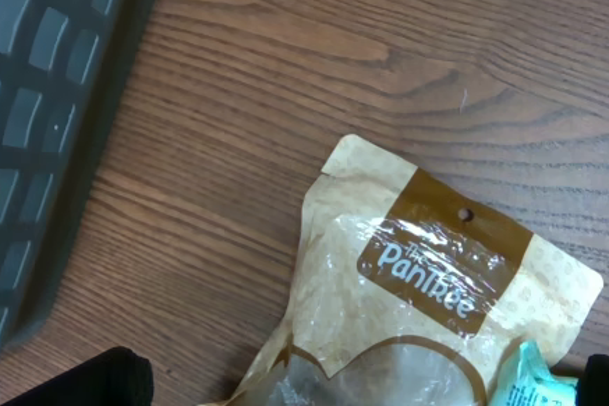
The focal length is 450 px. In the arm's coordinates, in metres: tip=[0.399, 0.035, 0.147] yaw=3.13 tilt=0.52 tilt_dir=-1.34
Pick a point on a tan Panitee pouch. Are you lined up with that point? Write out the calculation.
Tan Panitee pouch: at (431, 283)
Spot straight below the gripper: (392, 295)
Gap right in the picture ≈ 0.019 m
Gap up in the picture ≈ 0.006 m
Picture right, in the arm's axes = (cos(yaw), sin(yaw)) = (cos(3.13), sin(3.13)) = (-1.000, 0.012)
Picture up, in the arm's axes = (-sin(yaw), cos(yaw)) = (-0.012, -1.000)
Move = gap right * picture right + gap up * picture up = 0.019 * (-1.000, 0.012) + 0.006 * (-0.012, -1.000) = (-0.019, -0.006) m
New position = tip + move = (0.399, 0.035) + (-0.019, -0.006) = (0.380, 0.029) m
Length of the move = sqrt((-0.019)^2 + (-0.006)^2) = 0.01992 m
Lined up (within 0.02 m)? 0.01992 < 0.02, so yes
